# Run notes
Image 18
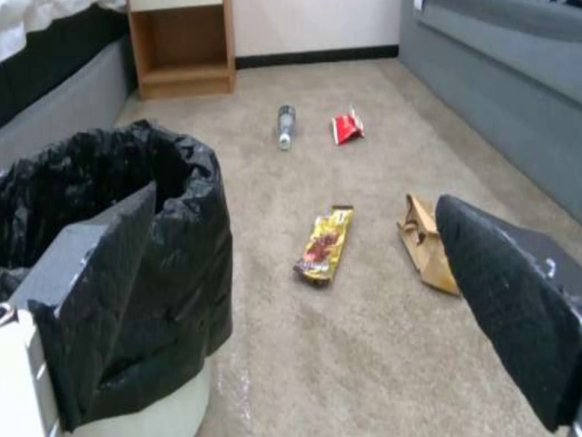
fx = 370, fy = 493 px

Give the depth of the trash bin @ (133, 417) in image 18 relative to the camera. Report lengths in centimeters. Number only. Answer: 39.5
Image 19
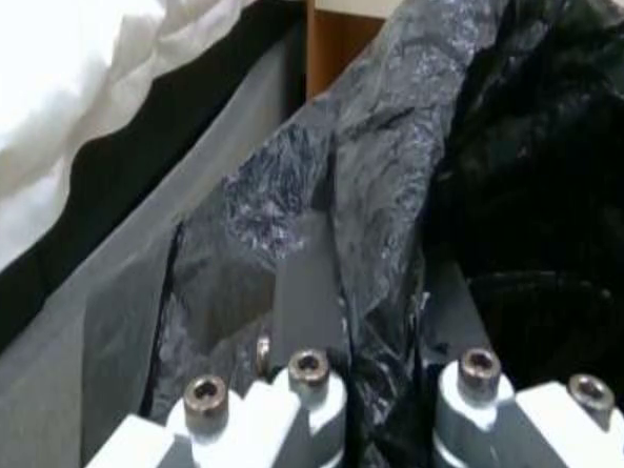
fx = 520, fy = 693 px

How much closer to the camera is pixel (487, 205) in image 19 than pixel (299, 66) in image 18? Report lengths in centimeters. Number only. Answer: 162.3
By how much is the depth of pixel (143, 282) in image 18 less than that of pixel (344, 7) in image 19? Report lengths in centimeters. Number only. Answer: 67.8
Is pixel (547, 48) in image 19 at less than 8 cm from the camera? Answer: No.
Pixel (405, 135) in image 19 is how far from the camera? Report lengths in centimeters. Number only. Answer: 11.3
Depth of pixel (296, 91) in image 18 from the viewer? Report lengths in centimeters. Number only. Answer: 150.9
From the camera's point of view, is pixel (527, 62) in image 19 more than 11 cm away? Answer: Yes.
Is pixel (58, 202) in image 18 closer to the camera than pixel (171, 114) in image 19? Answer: Yes.
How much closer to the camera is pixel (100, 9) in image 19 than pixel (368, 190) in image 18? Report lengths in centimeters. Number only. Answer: 49.2
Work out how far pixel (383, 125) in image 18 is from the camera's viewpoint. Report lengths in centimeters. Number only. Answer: 123.1
